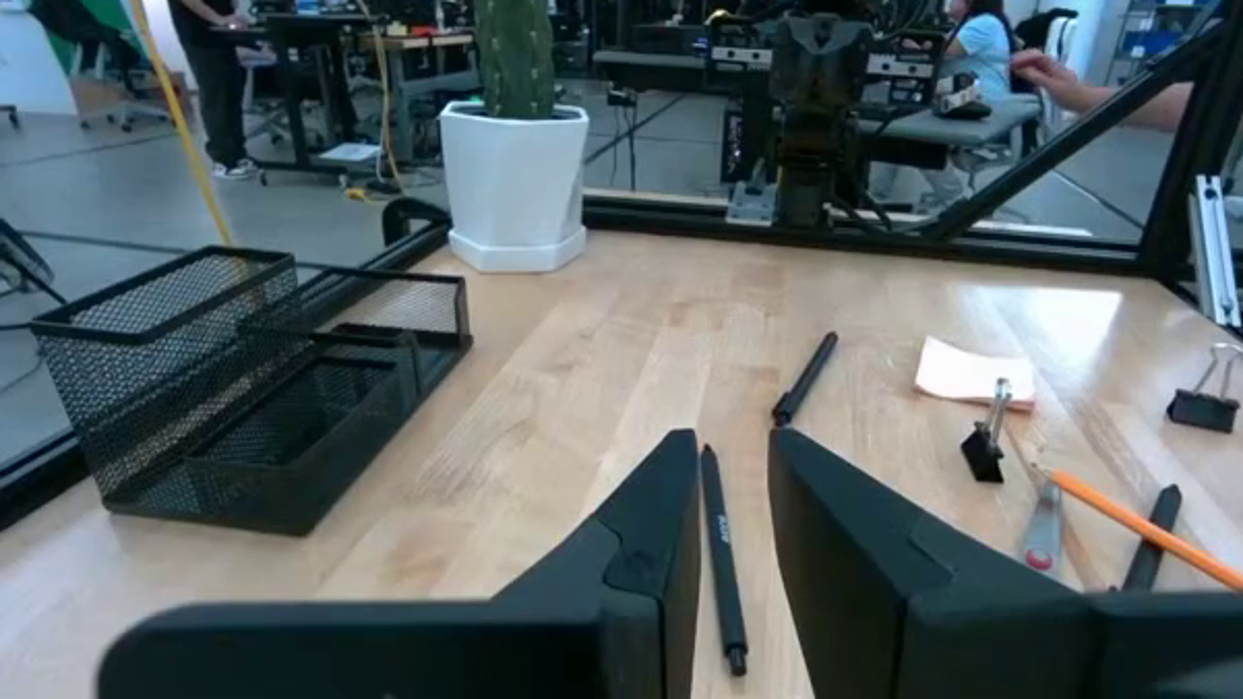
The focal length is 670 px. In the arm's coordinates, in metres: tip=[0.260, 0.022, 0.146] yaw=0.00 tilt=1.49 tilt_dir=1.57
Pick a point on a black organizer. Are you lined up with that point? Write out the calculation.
Black organizer: at (245, 379)
Where the gripper would land if lowered vertically: below the picture
Error right in the picture ≈ -0.230 m
Error up in the picture ≈ 0.216 m
Picture right, in the arm's axes = (cos(yaw), sin(yaw)) = (cos(0.00), sin(0.00)) = (1.000, 0.000)
Picture up, in the arm's axes = (-sin(yaw), cos(yaw)) = (0.000, 1.000)
Move = error right * picture right + error up * picture up = -0.230 * (1.000, 0.000) + 0.216 * (0.000, 1.000) = (-0.230, 0.216) m
New position = tip + move = (0.260, 0.022) + (-0.230, 0.216) = (0.030, 0.238) m
Length of the move = sqrt((-0.230)^2 + 0.216^2) = 0.316 m
Lined up (within 0.02 m)? 0.316 >= 0.02, so no
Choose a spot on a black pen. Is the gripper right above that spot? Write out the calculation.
Black pen: at (718, 524)
Where the gripper would land if lowered vertically: below the picture
Error right in the picture ≈ 0.020 m
Error up in the picture ≈ 0.163 m
Picture right, in the arm's axes = (cos(yaw), sin(yaw)) = (cos(0.00), sin(0.00)) = (1.000, 0.000)
Picture up, in the arm's axes = (-sin(yaw), cos(yaw)) = (0.000, 1.000)
Move = error right * picture right + error up * picture up = 0.020 * (1.000, 0.000) + 0.163 * (0.000, 1.000) = (0.020, 0.163) m
New position = tip + move = (0.260, 0.022) + (0.020, 0.163) = (0.280, 0.185) m
Length of the move = sqrt(0.020^2 + 0.163^2) = 0.164 m
Lined up (within 0.02 m)? 0.164 >= 0.02, so no
